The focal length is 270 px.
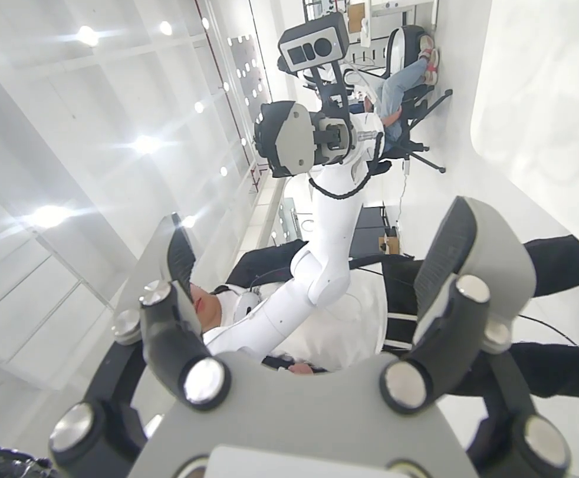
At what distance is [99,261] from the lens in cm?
361.3

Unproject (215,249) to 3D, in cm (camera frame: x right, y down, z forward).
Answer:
(-140.3, 14.5, 528.7)

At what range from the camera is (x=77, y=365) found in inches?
138.94

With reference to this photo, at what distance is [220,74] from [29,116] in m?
3.792

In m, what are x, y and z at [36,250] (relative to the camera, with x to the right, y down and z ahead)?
(-2.634, 0.072, 3.011)

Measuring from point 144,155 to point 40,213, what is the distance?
1.375m

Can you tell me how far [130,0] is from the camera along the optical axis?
349.8 cm

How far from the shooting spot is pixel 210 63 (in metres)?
5.116

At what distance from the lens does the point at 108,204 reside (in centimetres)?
346.7

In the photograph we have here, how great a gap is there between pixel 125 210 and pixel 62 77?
5.447ft

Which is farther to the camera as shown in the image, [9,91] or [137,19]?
[137,19]

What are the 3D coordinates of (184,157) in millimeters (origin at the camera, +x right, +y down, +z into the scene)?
(-1811, -1455, 4503)

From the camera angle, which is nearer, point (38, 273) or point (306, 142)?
point (306, 142)

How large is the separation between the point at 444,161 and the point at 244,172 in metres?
4.814

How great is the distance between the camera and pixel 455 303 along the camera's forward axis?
6.9 cm

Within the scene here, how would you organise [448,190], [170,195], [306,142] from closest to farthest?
1. [306,142]
2. [448,190]
3. [170,195]

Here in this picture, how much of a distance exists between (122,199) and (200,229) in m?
1.495

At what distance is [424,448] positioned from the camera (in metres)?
0.055

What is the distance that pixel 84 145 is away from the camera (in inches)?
124.95

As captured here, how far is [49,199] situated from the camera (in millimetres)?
3048

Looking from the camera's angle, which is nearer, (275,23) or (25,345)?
(25,345)

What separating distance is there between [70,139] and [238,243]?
3.444 metres

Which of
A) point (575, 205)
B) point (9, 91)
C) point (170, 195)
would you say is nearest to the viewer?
point (575, 205)
